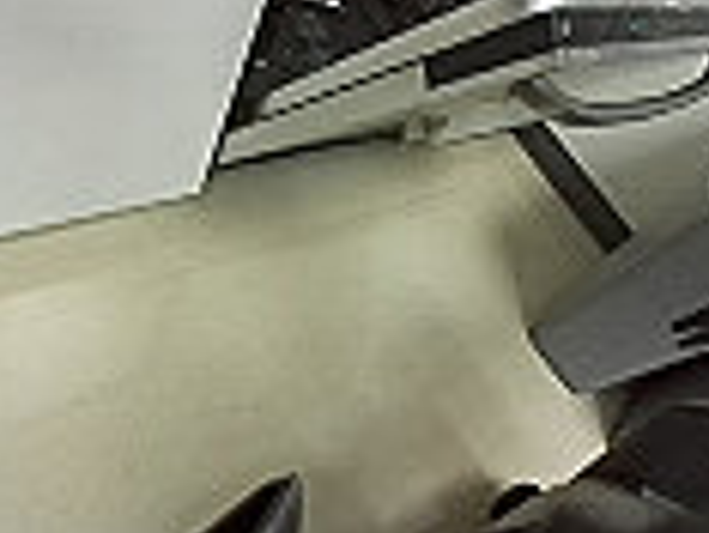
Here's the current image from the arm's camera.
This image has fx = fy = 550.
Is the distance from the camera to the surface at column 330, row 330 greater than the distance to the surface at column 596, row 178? No.
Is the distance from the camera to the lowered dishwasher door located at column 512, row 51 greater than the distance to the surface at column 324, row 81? No.
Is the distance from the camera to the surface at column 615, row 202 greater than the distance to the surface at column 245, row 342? Yes.
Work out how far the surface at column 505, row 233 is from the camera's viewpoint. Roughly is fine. 5 feet.
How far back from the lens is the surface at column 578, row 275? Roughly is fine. 5 feet.
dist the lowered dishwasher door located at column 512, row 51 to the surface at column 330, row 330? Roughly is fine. 2 feet.
